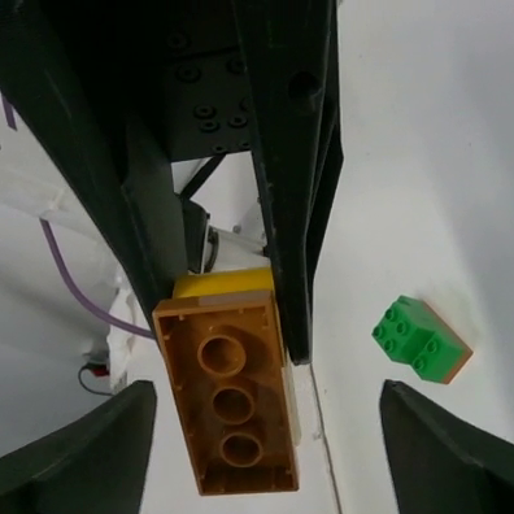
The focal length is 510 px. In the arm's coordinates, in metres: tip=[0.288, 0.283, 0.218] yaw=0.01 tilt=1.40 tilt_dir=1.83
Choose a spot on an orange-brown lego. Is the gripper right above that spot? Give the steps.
Orange-brown lego: pixel (220, 340)
Where the gripper would land: (267, 392)
Error right in the image ≈ 0.005 m, ignoring height (the point only appears left of the landing spot because of the viewpoint)
Error up in the image ≈ 0.011 m
Image right, in the arm's axes = (cos(yaw), sin(yaw)) = (cos(0.01), sin(0.01)) = (1.000, 0.010)
Image up, in the arm's axes = (-sin(yaw), cos(yaw)) = (-0.010, 1.000)
Move = error right × image right + error up × image up = 0.005 × (1.000, 0.010) + 0.011 × (-0.010, 1.000) = (0.005, 0.011) m
Target = tip + move = (0.288, 0.283) + (0.005, 0.011) = (0.293, 0.294) m
Length of the move = √(0.005² + 0.011²) = 0.012 m
Lined up (within 0.02 m)? 0.012 < 0.02, so yes
